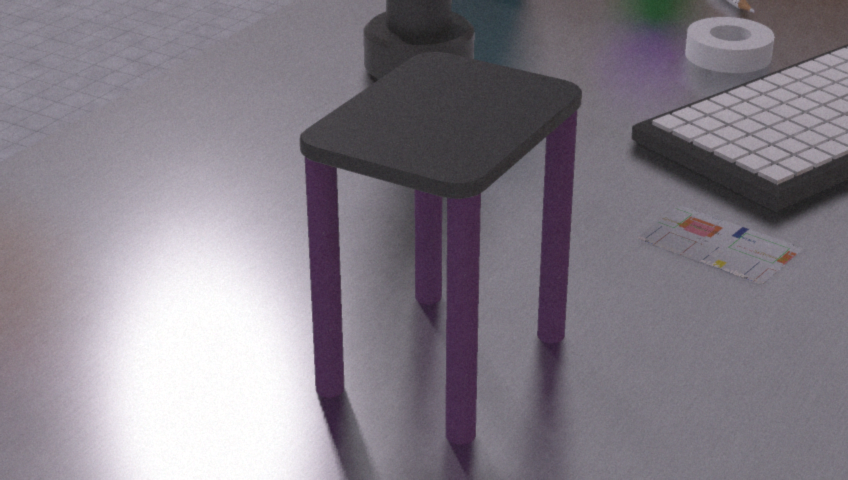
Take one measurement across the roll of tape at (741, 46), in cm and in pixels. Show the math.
True size: about 6.4 cm
Endpoints: (687, 41), (772, 49)
Apparent size = sqrt((772 - 687)^2 + (49 - 41)^2) = 85 px
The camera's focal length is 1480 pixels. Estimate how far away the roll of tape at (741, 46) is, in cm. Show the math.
Distance from the camera = focal length * true size / apparent size = 1480 * 6.4 / 85 = 111.4 cm
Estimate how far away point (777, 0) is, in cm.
125.8
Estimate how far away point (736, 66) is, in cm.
112.5
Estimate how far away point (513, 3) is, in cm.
125.2
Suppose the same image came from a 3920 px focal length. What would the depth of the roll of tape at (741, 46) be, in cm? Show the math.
Distance from the camera = focal length * true size / apparent size = 3920 * 6.4 / 85 = 295.2 cm
